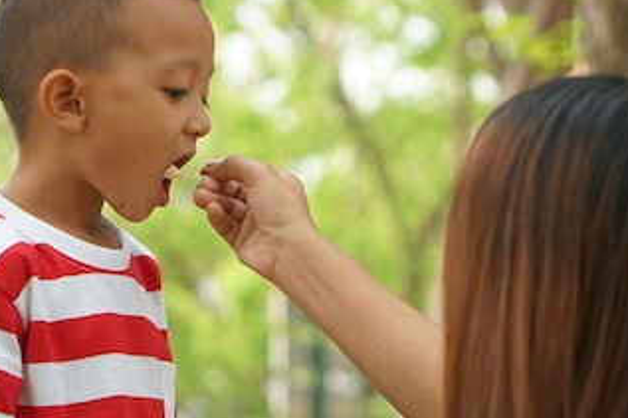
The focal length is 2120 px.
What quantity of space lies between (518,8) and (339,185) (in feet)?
45.9

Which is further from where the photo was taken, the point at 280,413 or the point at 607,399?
the point at 280,413

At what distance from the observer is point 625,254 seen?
178 cm

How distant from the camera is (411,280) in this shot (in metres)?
23.1

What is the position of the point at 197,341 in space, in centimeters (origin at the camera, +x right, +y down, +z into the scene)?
(-188, 213, 3409)

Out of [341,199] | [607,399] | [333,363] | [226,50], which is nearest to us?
[607,399]

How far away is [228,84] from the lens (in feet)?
85.6

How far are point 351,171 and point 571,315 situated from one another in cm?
2534

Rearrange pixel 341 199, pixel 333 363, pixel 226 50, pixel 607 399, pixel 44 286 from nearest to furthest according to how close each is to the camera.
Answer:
pixel 607 399, pixel 44 286, pixel 333 363, pixel 226 50, pixel 341 199

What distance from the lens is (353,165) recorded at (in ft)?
88.2

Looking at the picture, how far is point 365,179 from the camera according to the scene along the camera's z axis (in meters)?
27.5

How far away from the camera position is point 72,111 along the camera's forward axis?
8.34 ft

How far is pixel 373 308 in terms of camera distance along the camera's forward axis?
2.66 metres

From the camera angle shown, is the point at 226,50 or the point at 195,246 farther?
the point at 195,246

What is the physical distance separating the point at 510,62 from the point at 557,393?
39.1ft

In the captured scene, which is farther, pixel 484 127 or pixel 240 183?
pixel 240 183

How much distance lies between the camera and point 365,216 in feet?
92.6

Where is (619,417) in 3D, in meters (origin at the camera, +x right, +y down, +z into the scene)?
(0.25, 0.17, 1.77)

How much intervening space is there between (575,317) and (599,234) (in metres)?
0.07

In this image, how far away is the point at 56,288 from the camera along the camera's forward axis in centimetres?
249

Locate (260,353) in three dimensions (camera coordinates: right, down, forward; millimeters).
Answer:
(-874, 2362, 34629)

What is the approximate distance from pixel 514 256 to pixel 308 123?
2252cm

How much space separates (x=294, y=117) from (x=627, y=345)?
22.8m
